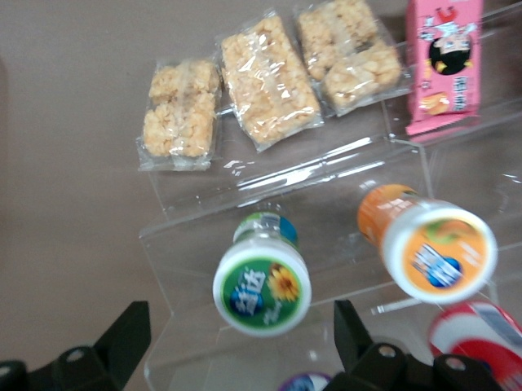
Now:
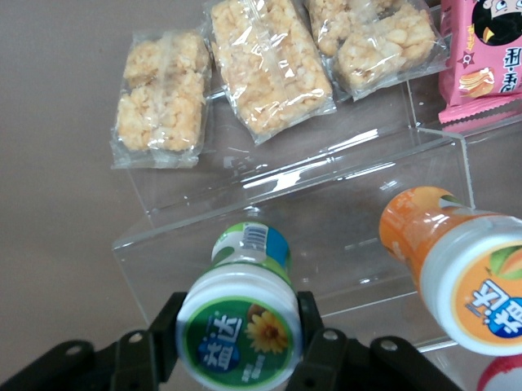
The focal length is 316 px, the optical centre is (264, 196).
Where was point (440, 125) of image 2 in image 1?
[408, 136]
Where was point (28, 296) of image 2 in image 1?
[54, 286]
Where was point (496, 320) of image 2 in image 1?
[433, 274]
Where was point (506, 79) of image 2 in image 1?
[458, 101]
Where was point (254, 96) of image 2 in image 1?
[256, 112]
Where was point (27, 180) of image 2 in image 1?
[59, 182]
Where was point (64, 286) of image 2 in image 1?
[87, 277]
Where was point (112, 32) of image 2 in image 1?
[137, 59]
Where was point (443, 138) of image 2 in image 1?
[407, 146]
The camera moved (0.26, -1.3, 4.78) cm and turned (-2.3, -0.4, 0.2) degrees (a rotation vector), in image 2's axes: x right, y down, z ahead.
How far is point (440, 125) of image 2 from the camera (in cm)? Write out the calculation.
Same point in image 1: (408, 136)
Lens distortion: small
Without the rotation = (408, 136) rotated by (2.3, 0.4, -0.2) degrees = (412, 122)
Shift in x = 412 - 440 = -28 px
Pixels from centre = 412 - 264 = 148 px
Depth = (focal length * move right - pixels from centre * move ahead) / shift = (316 * 0.26 - 148 * 4.78) / (-28) = (82.16 - 707.44) / (-28) = -625.28 / (-28) = 22.3 cm
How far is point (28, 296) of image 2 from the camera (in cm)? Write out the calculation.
Same point in image 1: (54, 286)
Lens distortion: small
Without the rotation = (54, 286) rotated by (2.3, 0.4, -0.2) degrees = (60, 273)
Shift in x = 60 - 28 = 32 px
Pixels from centre = 60 - 264 = -204 px
Depth = (focal length * move right - pixels from centre * move ahead) / shift = (316 * 0.26 - (-204) * 4.78) / 32 = (82.16 - (-975.12)) / 32 = 1057.28 / 32 = 33.0 cm
